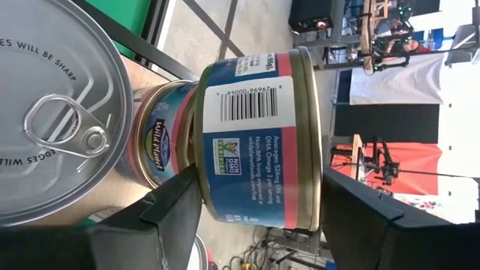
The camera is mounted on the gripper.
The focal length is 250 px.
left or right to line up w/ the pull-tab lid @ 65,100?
Left.
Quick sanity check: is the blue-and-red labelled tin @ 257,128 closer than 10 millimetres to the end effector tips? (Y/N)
N.
